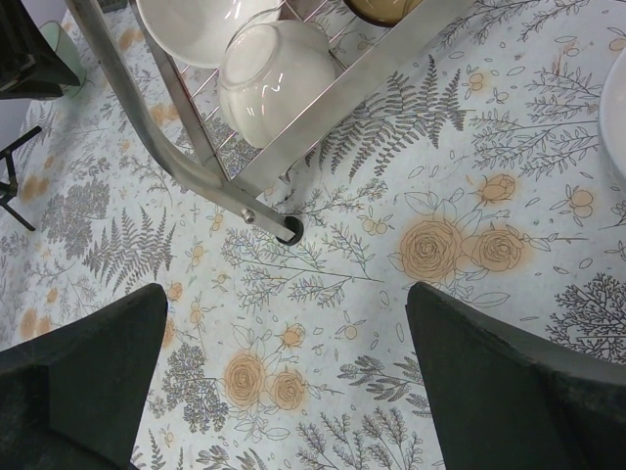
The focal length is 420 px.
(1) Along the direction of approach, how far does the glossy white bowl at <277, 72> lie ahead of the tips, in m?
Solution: approx. 0.182 metres
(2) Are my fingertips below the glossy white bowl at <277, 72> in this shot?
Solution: yes
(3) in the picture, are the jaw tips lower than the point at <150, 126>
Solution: yes
